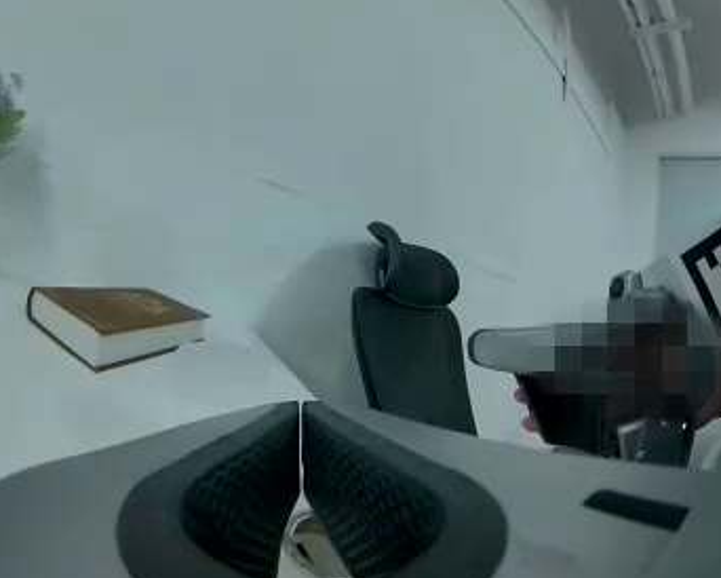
**Depth reading at the lid at pixel (317, 543)? No need to be exact.**
About 8 inches.

**Pick the farther one: the surface at (247, 89) or the surface at (382, 249).**
The surface at (382, 249).

**the surface at (302, 142) further from lens than the surface at (500, 249)**
No.

**If I'm looking through this camera, how far away is the surface at (106, 222)? No need to be exact.**
About 18 inches.

**Is the surface at (471, 112) more remote from the camera than the surface at (159, 355)?**
Yes.

